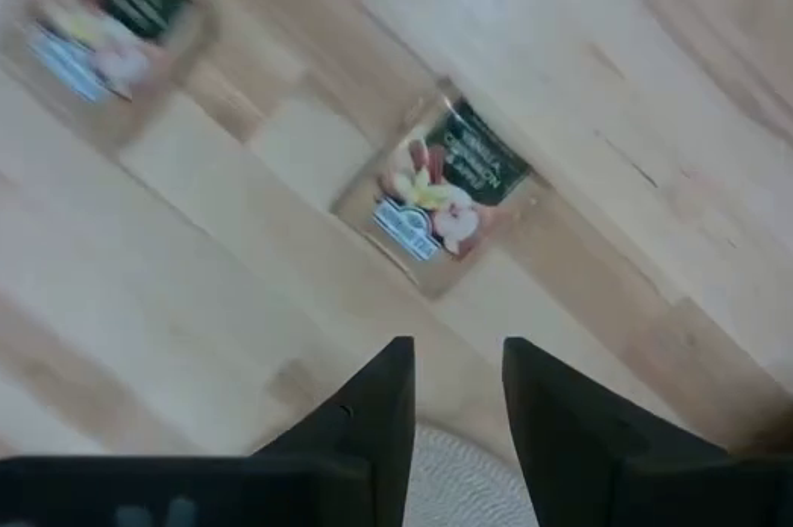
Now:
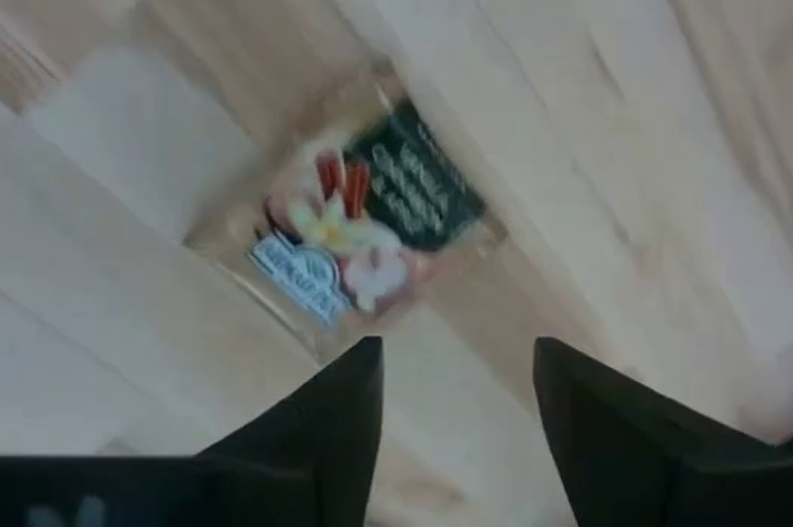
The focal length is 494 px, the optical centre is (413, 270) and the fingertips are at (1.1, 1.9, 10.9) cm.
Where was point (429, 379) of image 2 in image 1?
[507, 309]
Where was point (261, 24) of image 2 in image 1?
[370, 70]
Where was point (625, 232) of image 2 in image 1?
[650, 178]
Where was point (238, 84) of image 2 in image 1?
[359, 108]
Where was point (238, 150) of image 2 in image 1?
[362, 152]
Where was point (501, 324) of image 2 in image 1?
[558, 259]
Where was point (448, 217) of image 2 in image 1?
[501, 177]
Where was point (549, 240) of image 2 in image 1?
[586, 188]
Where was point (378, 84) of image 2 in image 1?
[442, 93]
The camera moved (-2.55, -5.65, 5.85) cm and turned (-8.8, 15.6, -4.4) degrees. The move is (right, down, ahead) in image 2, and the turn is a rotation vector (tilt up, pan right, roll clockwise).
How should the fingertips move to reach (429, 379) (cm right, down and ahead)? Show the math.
Match in image 1: (507, 309)
Lens distortion: small
With the camera's turn undone = (507, 309) rotated by (8.8, -15.6, 4.4) degrees = (371, 234)
Parallax in y = 234 - 379 = -145 px
Pixels from centre = 234 - 270 = -36 px
Depth = (focal length * move down - pixels from centre * move ahead) / parallax = (494 * (-5.65) - (-36) * 5.85) / (-145) = (-2791.1 - (-210.6)) / (-145) = -2580.5 / (-145) = 17.8 cm
Right of the camera = (x - centre x) * depth / focal length = (429 - 413) * 17.8 / 494 = 0.6 cm
Down from the camera = (y - centre y) * depth / focal length = (379 - 270) * 17.8 / 494 = 3.9 cm
Offset = (right, down, depth) - fingertips = (0.6, 3.9, 17.8) - (1.1, 1.9, 10.9) = (-0.5, 2.0, 6.9) cm
Between the fingers? no
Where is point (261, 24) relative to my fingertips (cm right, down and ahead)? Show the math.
Match in image 1: (370, 70)
Lens distortion: small
With the camera's turn undone = (370, 70) rotated by (8.8, -15.6, 4.4) degrees = (239, -51)
Parallax in y = -51 - 24 = -75 px
Pixels from centre = -51 - 270 = -321 px
Depth = (focal length * move down - pixels from centre * move ahead) / parallax = (494 * (-5.65) - (-321) * 5.85) / (-75) = (-2791.1 - (-1877.85)) / (-75) = -913.25 / (-75) = 12.2 cm
Right of the camera = (x - centre x) * depth / focal length = (261 - 413) * 12.2 / 494 = -3.8 cm
Down from the camera = (y - centre y) * depth / focal length = (24 - 270) * 12.2 / 494 = -6.1 cm
Offset = (right, down, depth) - fingertips = (-3.8, -6.1, 12.2) - (1.1, 1.9, 10.9) = (-4.9, -8.0, 1.3) cm
Between the fingers? no
